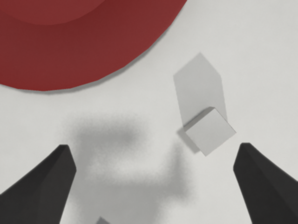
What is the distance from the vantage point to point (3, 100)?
0.177m

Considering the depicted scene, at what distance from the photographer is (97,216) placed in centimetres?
17.2

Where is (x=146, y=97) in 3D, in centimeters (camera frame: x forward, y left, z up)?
(16.0, 0.2, 1.3)

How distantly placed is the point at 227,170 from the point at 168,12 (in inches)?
5.11

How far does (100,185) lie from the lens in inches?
6.70

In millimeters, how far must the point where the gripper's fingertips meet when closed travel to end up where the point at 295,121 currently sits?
127

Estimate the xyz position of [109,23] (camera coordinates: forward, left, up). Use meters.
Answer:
(0.150, 0.030, 0.068)

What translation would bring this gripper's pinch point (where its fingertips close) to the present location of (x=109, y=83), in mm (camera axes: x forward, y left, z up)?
(80, 36, 43)

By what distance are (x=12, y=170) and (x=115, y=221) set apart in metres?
0.107

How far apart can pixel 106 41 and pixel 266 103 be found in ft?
0.433

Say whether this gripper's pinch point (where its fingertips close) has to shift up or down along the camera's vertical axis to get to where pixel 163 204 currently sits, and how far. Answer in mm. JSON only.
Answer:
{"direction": "down", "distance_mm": 59}

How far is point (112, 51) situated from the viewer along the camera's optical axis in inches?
5.83

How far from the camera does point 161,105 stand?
159 millimetres

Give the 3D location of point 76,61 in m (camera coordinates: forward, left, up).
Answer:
(0.153, 0.057, 0.040)

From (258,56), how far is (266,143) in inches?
2.67

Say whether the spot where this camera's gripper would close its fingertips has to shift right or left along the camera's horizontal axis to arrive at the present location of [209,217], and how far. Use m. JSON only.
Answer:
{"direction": "right", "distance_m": 0.048}

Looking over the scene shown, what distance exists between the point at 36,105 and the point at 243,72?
17.7cm

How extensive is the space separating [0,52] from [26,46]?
2.3 centimetres

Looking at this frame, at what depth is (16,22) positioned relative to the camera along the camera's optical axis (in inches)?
6.53

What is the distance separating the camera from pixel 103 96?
16.5 cm

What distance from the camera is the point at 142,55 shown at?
0.159 meters

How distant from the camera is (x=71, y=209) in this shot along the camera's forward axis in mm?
175
